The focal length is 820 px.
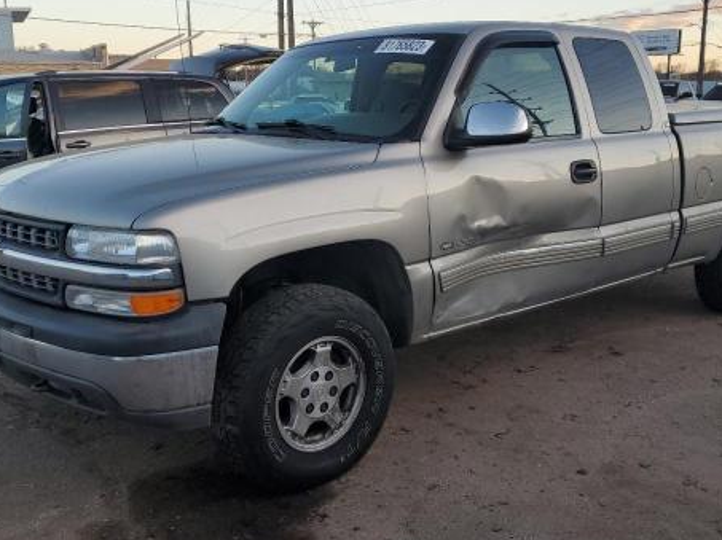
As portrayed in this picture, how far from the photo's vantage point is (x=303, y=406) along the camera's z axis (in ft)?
10.8

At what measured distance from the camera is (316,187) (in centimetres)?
321

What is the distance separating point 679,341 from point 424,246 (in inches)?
99.5

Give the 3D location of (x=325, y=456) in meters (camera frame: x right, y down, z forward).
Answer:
(-0.14, 0.76, 3.35)

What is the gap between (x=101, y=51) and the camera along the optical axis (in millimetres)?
53826

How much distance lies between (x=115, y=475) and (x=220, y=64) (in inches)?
352

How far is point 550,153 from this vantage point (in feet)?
13.5

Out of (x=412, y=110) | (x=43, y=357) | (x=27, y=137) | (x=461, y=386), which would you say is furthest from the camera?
(x=27, y=137)

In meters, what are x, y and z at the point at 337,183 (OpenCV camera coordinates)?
(-0.10, -0.35, 3.27)

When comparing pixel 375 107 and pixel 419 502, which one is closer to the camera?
pixel 419 502

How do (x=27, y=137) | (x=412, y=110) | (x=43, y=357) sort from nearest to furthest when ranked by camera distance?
(x=43, y=357)
(x=412, y=110)
(x=27, y=137)

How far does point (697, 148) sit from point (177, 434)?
11.5 ft

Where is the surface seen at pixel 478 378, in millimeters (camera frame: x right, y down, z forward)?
(668, 613, 4636)

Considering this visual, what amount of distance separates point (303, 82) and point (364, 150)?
1062 millimetres

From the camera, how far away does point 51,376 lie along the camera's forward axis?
2.99 meters

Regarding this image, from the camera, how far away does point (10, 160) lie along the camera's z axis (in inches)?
308

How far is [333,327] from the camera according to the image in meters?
3.23

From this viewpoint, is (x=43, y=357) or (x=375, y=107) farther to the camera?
(x=375, y=107)

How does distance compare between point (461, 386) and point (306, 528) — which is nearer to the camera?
point (306, 528)

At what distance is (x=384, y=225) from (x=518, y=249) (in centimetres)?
93

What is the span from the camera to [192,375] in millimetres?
2912

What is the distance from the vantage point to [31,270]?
313 centimetres

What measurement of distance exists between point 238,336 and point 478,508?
1156mm
